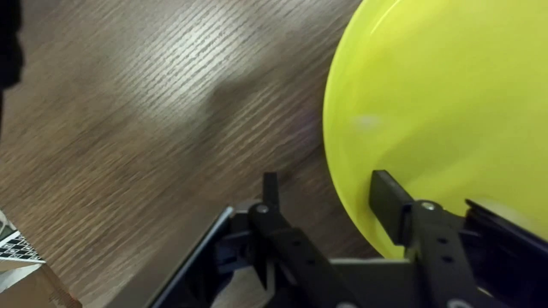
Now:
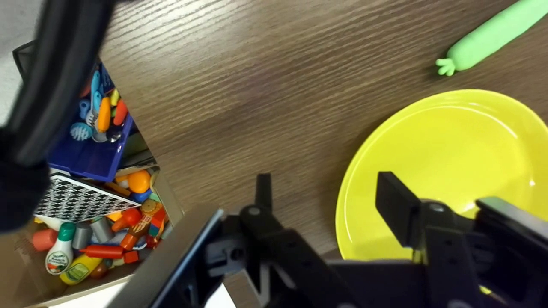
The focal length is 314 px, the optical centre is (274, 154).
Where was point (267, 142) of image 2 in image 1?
[41, 58]
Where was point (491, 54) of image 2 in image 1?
out of view
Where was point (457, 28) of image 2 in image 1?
out of view
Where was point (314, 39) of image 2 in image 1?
out of view
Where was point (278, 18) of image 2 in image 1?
out of view
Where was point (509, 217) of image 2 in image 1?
on the gripper
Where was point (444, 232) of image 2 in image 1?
on the gripper
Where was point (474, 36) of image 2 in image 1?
out of view
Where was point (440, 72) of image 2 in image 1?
out of view
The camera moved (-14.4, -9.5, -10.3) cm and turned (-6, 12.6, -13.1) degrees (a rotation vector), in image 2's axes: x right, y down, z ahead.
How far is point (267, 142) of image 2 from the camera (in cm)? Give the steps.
Match in image 1: (41, 58)
Lens distortion: small
With the camera's turn undone = (41, 58) rotated by (6, -12.6, 13.1) degrees = (-64, -81)
Parallax in x = -64 - 267 = -331 px
Pixels from centre = -64 - 274 = -338 px
Depth = (focal length * move right - pixels from centre * move ahead) / parallax = (314 * (-14.4) - (-338) * (-10.3)) / (-331) = (-4521.6 - 3481.4) / (-331) = -8003 / (-331) = 24.2 cm
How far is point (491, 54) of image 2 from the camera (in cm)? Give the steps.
Match in image 1: out of view, so can't triangulate
Estimated depth ≈ 23.2 cm
